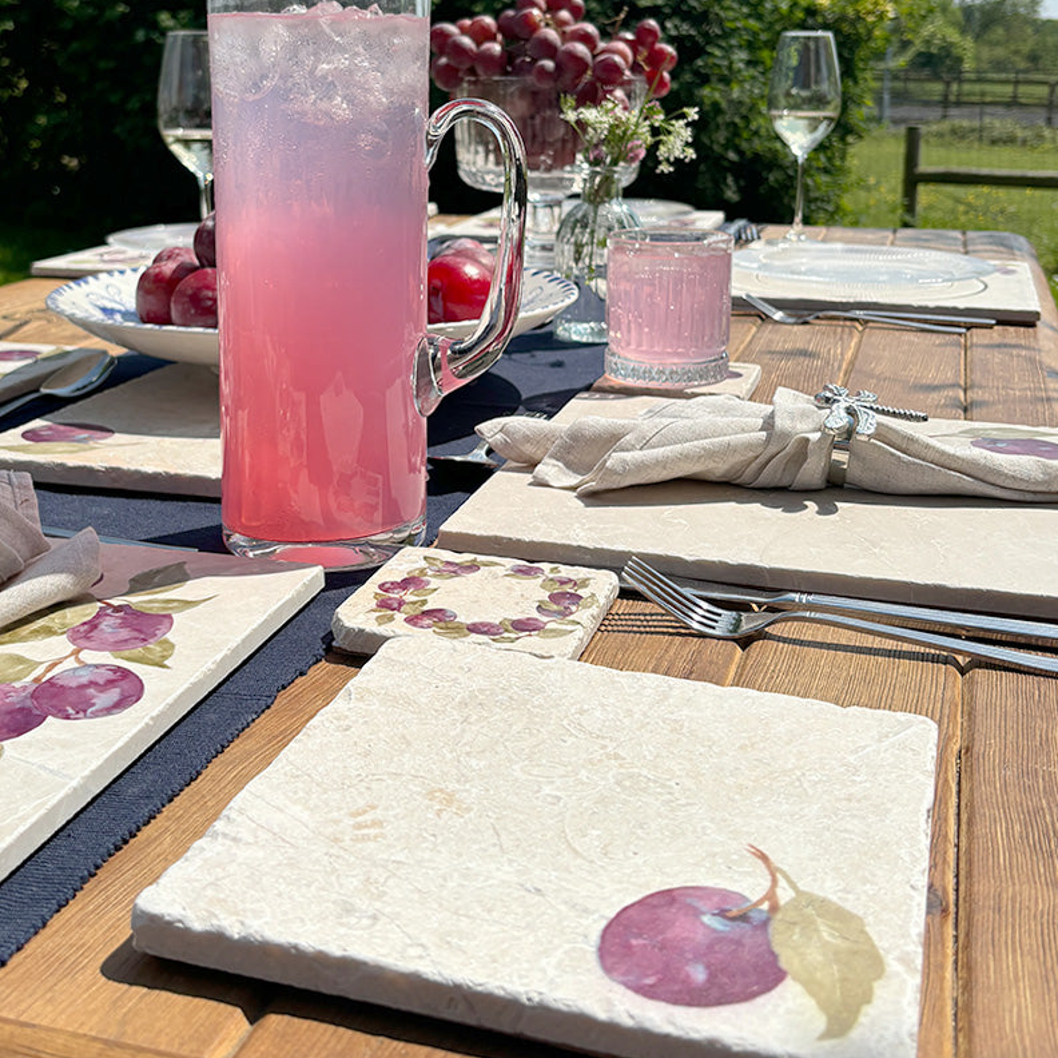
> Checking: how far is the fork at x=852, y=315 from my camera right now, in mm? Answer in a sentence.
Its depth is about 1513 millimeters.
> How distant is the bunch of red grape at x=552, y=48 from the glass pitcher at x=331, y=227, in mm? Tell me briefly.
About 703 millimeters.
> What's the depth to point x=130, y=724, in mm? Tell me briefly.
Close to 827 millimeters.
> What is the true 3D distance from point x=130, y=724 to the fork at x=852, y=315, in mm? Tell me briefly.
835 millimeters or so.
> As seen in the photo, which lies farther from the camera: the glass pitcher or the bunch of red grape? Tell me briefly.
the bunch of red grape
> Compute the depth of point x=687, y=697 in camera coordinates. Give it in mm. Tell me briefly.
Maybe 830 millimeters.
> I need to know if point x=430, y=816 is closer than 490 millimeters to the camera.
no
